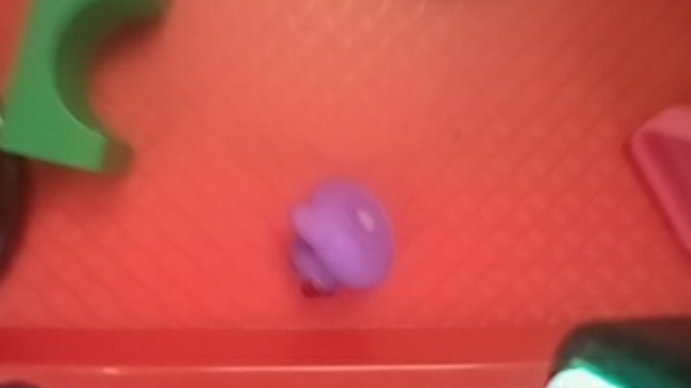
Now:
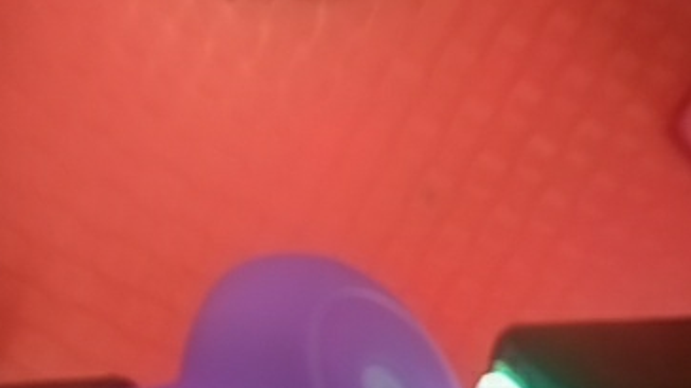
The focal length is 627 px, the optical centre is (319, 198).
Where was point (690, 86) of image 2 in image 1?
[643, 122]
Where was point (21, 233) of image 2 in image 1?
[197, 76]
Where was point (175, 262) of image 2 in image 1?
[285, 124]
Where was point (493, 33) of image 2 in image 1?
[524, 49]
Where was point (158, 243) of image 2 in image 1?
[279, 109]
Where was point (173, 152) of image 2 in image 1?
[306, 57]
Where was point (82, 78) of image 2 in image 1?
out of view
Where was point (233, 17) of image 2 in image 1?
out of view
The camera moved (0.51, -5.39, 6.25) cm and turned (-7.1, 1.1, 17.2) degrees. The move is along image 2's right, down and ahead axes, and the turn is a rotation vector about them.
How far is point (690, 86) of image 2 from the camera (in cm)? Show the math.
In image 1: (643, 122)
Lens distortion: too large to triangulate
Depth by eye ≈ 13.3 cm
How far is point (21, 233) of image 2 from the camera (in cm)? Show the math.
In image 1: (197, 76)
Lens distortion: small
Corrected for the turn = (197, 76) rotated by (7.1, -1.1, -17.2) degrees = (137, 39)
Parallax in y = 39 − 233 = -194 px
Pixels from centre = 39 − 198 = -159 px
Depth = (focal length × move down − pixels from centre × move ahead) / parallax = (627 × (-5.39) − (-159) × 6.25) / (-194) = (-3379.53 − (-993.75)) / (-194) = -2385.78 / (-194) = 12.3 cm
